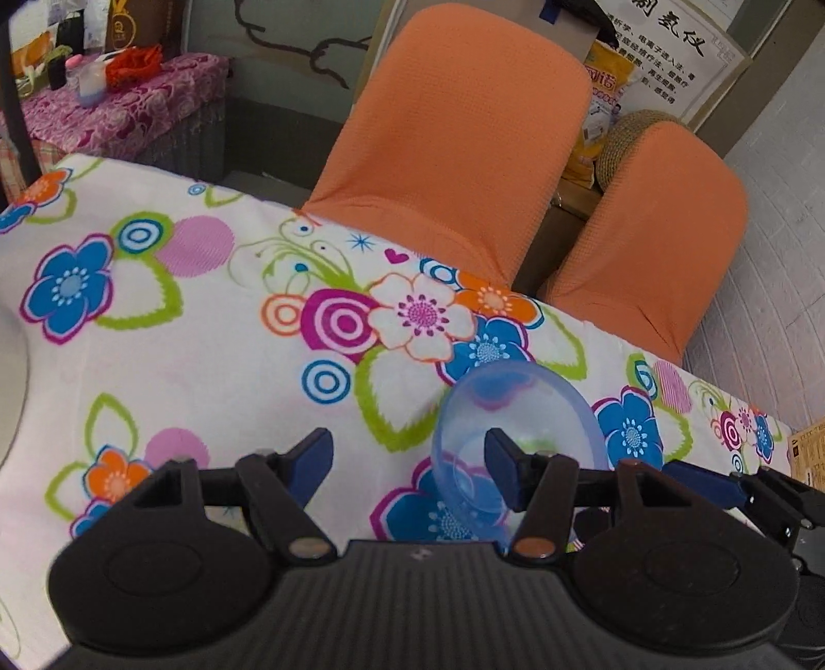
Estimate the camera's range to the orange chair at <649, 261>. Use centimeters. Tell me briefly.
Its depth is about 67.7 centimeters.
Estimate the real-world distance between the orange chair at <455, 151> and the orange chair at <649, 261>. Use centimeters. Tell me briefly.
Approximately 44.5 centimeters.
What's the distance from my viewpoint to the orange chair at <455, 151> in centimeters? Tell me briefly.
Around 58.9 centimeters.
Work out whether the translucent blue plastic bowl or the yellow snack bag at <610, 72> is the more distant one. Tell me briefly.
The yellow snack bag, I'd say.
